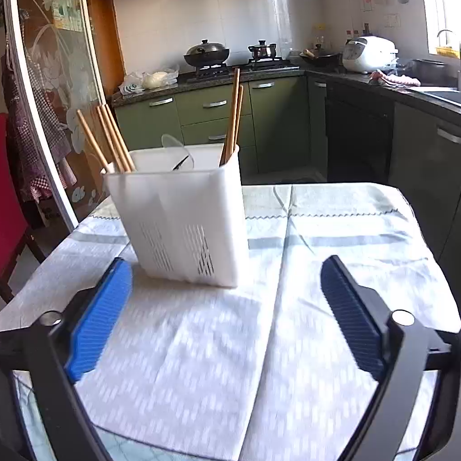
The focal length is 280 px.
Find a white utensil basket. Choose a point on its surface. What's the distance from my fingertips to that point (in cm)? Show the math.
Where the fingertips would meet: at (224, 267), depth: about 12.9 cm
White utensil basket: at (183, 219), depth: about 27.1 cm
Forward = object depth - fingertip depth = 27.1 - 12.9 = 14.2 cm
Right of the fingertips: about -3.9 cm
Down from the fingertips: about -0.8 cm
Distance = sqrt(forward^2 + right^2 + down^2) = sqrt(14.2^2 + (-3.9)^2 + (-0.8)^2) = 14.7 cm
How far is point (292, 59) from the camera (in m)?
1.926
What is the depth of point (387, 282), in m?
0.267
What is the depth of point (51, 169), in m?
0.834
